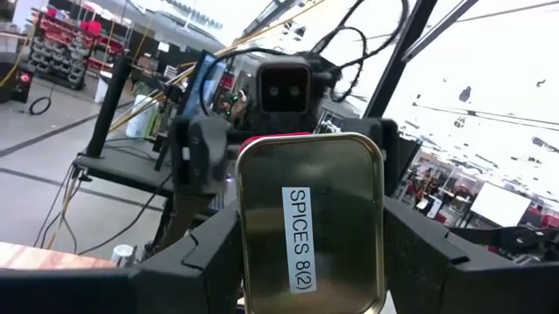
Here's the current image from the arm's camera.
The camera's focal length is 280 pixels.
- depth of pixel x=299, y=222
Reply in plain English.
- The range from the camera to pixel x=299, y=222 is 8.6 cm.
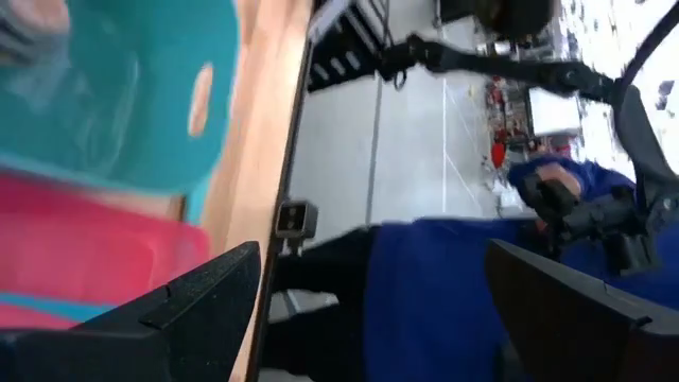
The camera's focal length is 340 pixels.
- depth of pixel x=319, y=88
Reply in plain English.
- The range from the camera to pixel x=319, y=88 is 84.1 cm.
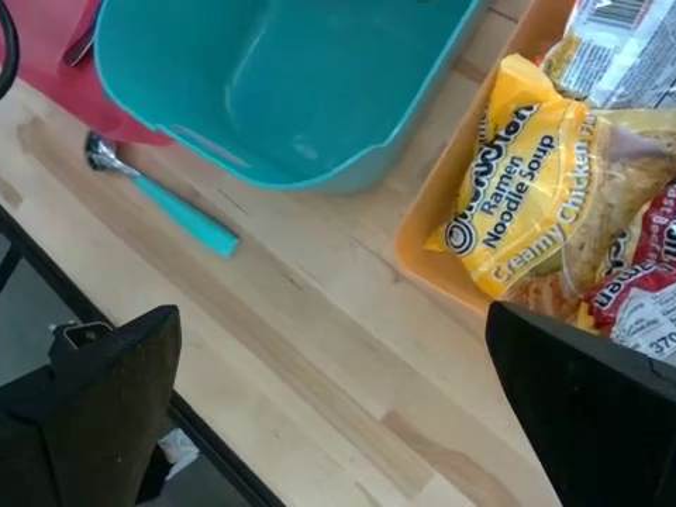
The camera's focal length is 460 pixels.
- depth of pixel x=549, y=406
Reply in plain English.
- The range from the camera to pixel x=549, y=406 is 8.9 cm.
